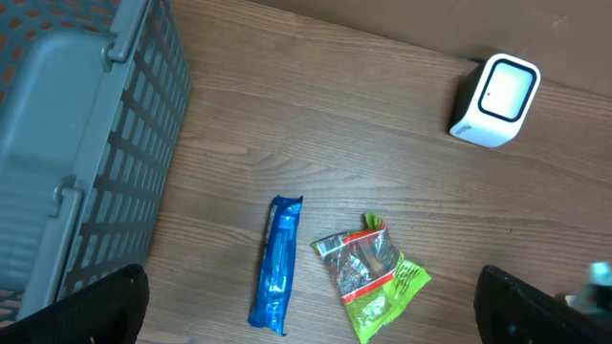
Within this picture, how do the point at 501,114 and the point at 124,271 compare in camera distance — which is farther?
the point at 501,114

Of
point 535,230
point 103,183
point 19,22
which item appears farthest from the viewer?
point 535,230

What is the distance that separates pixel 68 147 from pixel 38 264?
34.0 centimetres

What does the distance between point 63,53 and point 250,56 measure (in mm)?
284

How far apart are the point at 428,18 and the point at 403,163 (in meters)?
0.239

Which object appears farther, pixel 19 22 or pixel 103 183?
pixel 19 22

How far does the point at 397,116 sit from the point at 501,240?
26.9 cm

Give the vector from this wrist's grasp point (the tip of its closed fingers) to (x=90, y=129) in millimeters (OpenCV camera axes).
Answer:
(-145, -63, 112)

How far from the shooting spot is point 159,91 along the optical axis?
0.325 meters

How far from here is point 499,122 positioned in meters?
0.477

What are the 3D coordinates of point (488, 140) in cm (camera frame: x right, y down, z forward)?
(30.1, -5.3, 51.3)

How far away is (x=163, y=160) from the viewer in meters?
0.400

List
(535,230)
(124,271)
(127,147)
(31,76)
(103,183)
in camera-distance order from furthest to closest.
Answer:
(535,230) → (31,76) → (127,147) → (103,183) → (124,271)

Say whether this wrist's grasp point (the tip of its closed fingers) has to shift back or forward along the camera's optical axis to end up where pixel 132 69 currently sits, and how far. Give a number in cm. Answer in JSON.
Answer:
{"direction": "forward", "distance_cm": 13.8}

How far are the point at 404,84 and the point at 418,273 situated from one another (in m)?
0.316

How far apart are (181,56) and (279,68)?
0.585 ft

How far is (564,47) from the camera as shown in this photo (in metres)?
0.495

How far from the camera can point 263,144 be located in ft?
1.623

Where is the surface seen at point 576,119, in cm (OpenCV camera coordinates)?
(49.7, -9.8, 56.8)

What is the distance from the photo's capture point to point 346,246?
0.446 m

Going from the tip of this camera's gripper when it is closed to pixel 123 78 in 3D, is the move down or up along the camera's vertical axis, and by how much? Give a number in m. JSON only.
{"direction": "up", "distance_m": 0.100}

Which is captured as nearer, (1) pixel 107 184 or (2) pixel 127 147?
(1) pixel 107 184

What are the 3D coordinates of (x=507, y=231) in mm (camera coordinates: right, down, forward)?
(335, 99, 515)

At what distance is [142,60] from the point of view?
0.864 ft

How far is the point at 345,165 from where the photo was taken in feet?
1.652

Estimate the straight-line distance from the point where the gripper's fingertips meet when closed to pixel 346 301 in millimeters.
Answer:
386

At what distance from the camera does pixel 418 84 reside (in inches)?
21.42
